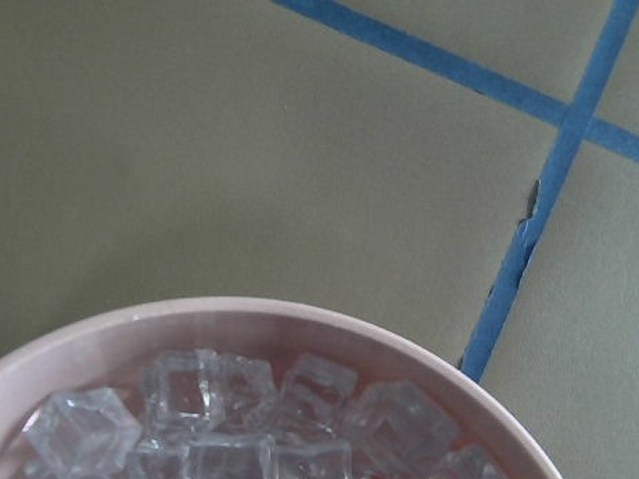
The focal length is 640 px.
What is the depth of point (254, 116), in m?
0.257
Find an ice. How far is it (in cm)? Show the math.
Pixel: (82, 432)
Edge pixels: (53, 393), (114, 472)
Size in pixels = sqrt((114 - 53)^2 + (472 - 393)^2) = 100 px
Physical size ≈ 3.1 cm
Depth = focal length * physical size / size in pixels = 640 * 3.1 / 100 = 19.8 cm
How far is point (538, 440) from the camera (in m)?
0.262
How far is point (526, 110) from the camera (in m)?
0.261
